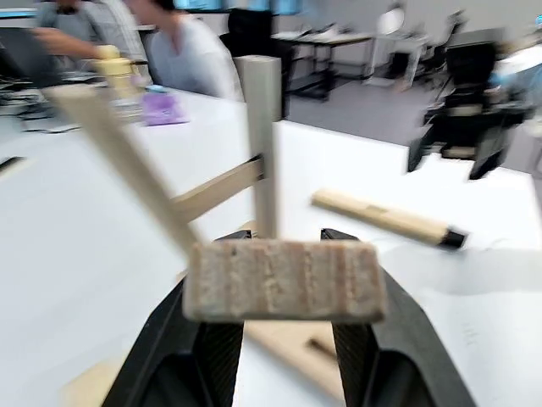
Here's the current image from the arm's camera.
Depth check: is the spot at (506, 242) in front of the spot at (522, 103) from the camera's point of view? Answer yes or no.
No.

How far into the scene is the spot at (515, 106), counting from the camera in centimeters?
About 26.2 cm.

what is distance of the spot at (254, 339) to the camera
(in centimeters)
About 27.3 cm.

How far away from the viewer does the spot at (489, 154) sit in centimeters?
About 24.7 cm.

